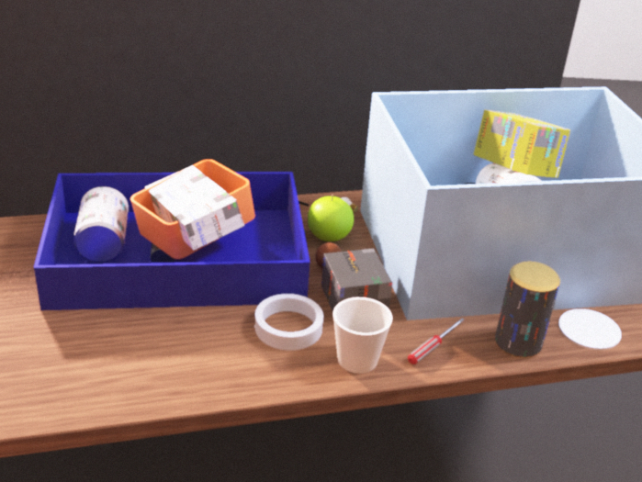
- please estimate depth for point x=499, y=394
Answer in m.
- ~2.14 metres
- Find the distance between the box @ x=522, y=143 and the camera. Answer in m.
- ~1.30 metres
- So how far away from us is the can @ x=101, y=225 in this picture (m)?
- ~1.26 metres
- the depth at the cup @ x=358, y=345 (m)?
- ~1.10 metres
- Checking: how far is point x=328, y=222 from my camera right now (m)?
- ~1.35 metres
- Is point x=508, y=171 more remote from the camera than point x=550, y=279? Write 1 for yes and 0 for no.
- 1
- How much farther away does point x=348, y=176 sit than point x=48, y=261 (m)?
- ~0.57 metres
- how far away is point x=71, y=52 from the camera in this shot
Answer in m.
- ~1.51 metres
